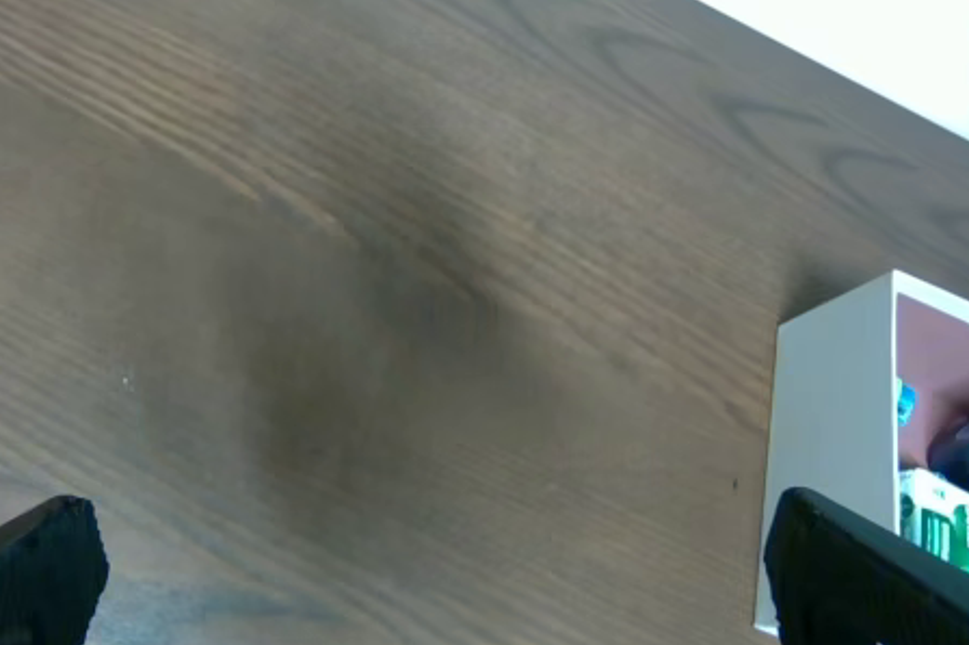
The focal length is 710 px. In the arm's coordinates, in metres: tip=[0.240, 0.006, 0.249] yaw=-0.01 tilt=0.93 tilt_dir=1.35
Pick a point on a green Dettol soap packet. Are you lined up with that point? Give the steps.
Green Dettol soap packet: pixel (944, 516)
Where the gripper would land if lowered vertically: (258, 588)
Gap right in the image ≈ 0.377 m
Gap up in the image ≈ 0.043 m
Image right, in the arm's axes = (cos(yaw), sin(yaw)) = (cos(-0.01), sin(-0.01)) = (1.000, -0.010)
Image up, in the arm's axes = (-sin(yaw), cos(yaw)) = (0.010, 1.000)
Move = gap right × image right + gap up × image up = 0.377 × (1.000, -0.010) + 0.043 × (0.010, 1.000) = (0.377, 0.039) m
New position = tip + move = (0.240, 0.006) + (0.377, 0.039) = (0.617, 0.045) m
Distance to move = √(0.377² + 0.039²) = 0.379 m
Lined up (within 0.02 m)? 0.379 ≥ 0.02, so no
